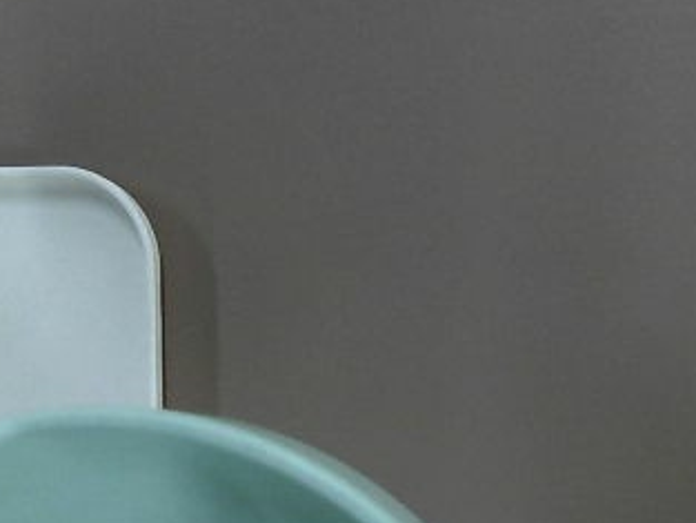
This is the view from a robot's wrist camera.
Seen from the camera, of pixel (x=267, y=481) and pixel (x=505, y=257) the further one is pixel (x=505, y=257).
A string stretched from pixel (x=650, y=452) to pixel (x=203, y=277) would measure 16.7 cm.
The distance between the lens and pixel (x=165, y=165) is 37.7 cm.
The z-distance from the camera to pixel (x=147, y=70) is 37.8 cm.
